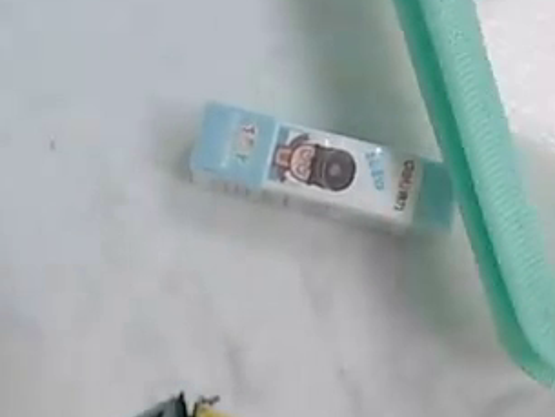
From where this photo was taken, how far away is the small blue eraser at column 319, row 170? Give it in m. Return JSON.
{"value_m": 0.187}
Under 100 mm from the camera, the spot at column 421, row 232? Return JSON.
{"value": false}
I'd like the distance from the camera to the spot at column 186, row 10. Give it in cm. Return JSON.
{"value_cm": 20.9}
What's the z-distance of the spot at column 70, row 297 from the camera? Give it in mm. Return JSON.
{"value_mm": 194}
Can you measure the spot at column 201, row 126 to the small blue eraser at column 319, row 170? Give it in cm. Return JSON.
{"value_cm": 2.9}
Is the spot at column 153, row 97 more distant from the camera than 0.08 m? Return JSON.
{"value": true}
